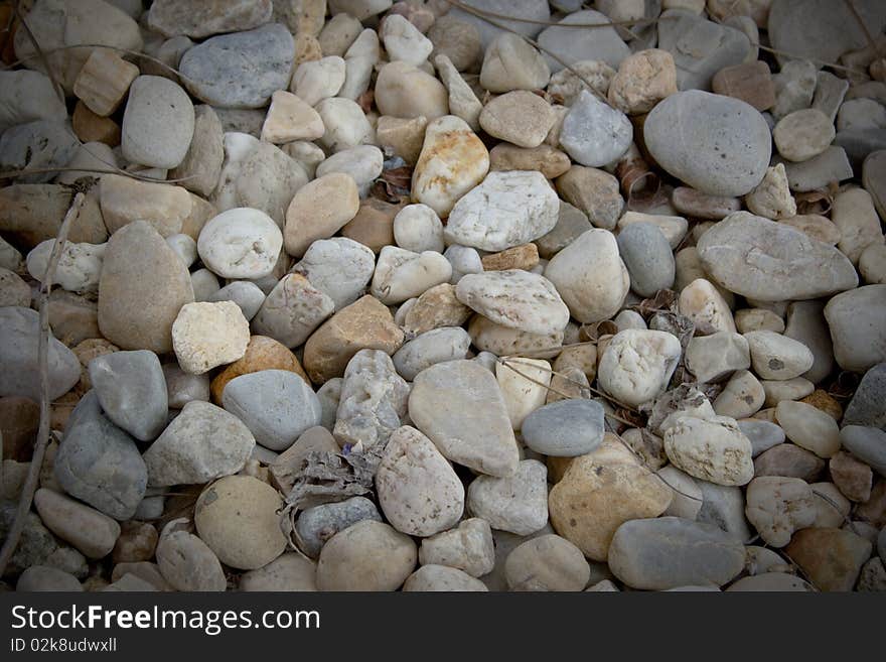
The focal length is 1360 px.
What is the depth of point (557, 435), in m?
0.594
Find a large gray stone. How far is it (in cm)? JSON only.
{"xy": [771, 260], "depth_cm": 65.5}
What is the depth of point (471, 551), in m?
0.567
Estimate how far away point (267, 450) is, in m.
0.606
